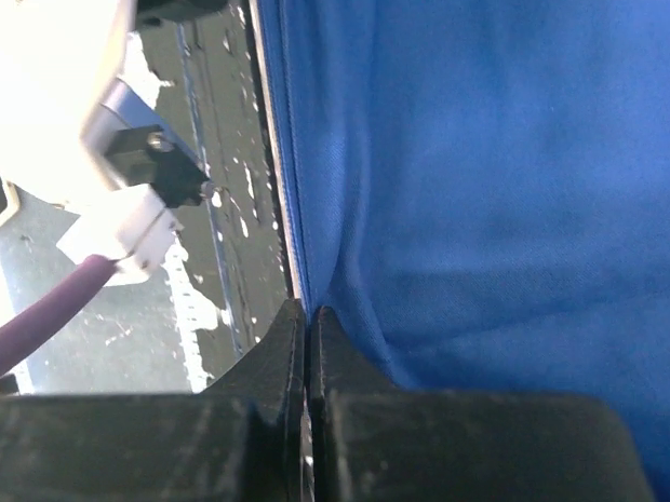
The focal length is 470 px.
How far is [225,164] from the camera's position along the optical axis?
1.124 feet

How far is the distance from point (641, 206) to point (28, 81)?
0.230 metres

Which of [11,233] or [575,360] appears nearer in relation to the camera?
[575,360]

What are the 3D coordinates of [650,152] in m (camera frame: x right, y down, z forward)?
(0.134, -0.042, 0.202)

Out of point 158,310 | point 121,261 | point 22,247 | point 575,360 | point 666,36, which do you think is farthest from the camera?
point 22,247

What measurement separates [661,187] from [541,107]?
61 mm

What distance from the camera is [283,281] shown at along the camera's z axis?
33.6 cm

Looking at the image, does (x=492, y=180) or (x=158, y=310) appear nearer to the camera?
(x=492, y=180)

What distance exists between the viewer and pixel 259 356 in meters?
0.097

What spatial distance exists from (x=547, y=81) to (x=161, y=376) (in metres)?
0.397

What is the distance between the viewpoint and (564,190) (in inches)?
8.57

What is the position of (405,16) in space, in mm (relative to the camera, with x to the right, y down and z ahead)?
(33, -109, 220)

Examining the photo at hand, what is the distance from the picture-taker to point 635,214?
0.682 feet

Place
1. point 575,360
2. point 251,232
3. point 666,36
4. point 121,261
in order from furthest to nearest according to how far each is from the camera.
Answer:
point 251,232 → point 575,360 → point 666,36 → point 121,261

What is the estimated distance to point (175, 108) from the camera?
35.5 centimetres

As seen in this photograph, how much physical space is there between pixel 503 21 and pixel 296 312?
0.564 feet

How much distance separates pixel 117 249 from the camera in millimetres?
111

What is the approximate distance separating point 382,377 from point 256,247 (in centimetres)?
26.6

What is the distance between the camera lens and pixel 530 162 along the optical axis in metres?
0.222

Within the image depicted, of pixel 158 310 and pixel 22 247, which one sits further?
pixel 22 247

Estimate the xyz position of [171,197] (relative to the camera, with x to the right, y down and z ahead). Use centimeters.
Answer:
(-4.5, -1.5, 12.7)

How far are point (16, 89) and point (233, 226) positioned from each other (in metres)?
0.238

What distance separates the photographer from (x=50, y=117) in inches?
4.28
